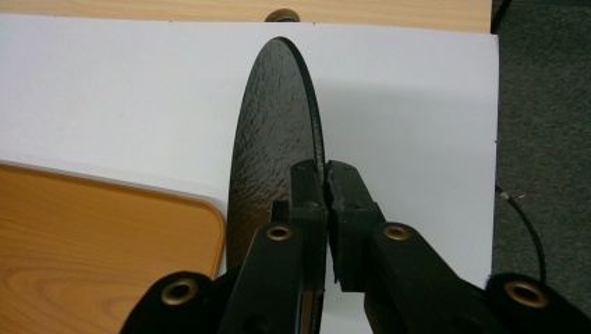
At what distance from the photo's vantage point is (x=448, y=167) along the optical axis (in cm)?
29.1

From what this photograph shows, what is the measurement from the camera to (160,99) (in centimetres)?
37.5

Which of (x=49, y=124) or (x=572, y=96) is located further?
(x=572, y=96)

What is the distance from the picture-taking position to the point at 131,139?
1.201 feet

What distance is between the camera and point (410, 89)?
1.046ft

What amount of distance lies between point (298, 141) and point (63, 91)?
429 mm

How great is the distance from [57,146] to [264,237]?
1.420ft

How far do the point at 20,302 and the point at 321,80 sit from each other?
1.353 feet

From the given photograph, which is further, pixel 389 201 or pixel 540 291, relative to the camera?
pixel 389 201

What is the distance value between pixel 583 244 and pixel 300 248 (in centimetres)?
111.0

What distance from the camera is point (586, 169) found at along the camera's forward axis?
0.864 m

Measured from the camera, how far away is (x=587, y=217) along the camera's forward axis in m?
0.836

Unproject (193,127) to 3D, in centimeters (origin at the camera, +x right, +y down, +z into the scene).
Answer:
(-11.9, -4.7, 35.5)

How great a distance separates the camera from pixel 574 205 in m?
0.847

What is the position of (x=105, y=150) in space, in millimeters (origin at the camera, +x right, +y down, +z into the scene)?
(-232, -20, 369)

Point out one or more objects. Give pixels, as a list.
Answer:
- disc (275,139)

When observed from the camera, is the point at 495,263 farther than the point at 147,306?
Yes

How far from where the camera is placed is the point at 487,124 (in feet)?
0.970
